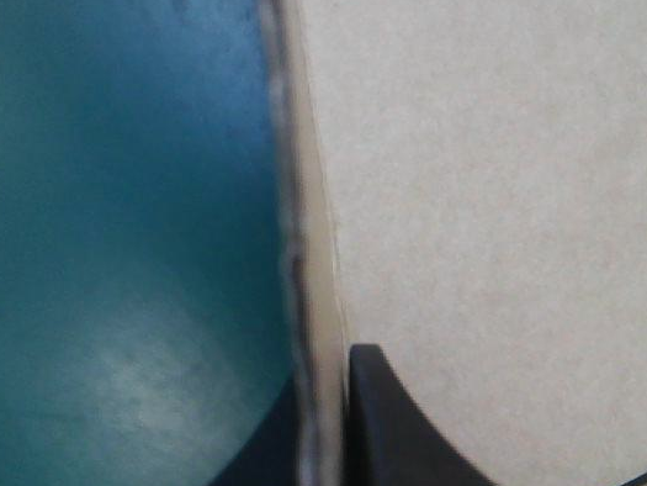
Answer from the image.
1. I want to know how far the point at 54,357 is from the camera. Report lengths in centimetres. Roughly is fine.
I'd say 22 cm.
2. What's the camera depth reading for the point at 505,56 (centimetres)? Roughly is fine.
Depth: 21 cm.
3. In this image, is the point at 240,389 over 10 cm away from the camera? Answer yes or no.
Yes.
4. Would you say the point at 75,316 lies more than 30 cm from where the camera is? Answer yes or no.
No.
